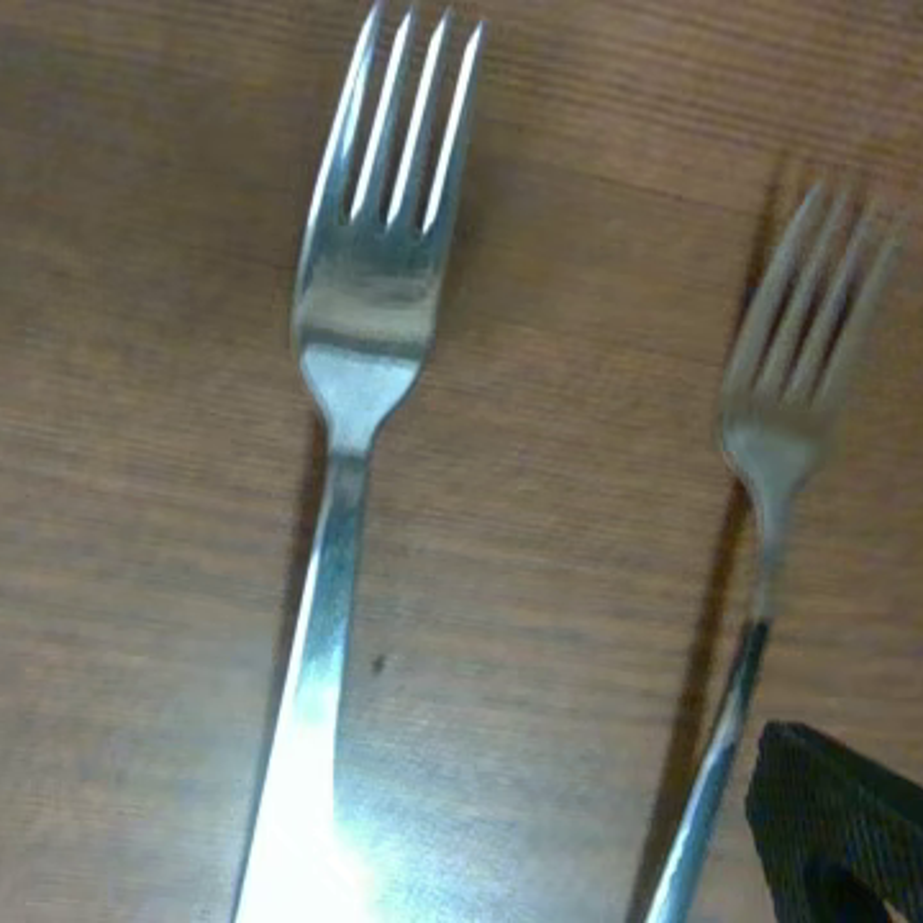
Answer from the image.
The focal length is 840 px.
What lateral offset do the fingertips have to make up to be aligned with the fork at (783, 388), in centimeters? Around 8.6 cm to the right.
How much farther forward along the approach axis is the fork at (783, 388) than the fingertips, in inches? Still 3.3 in.
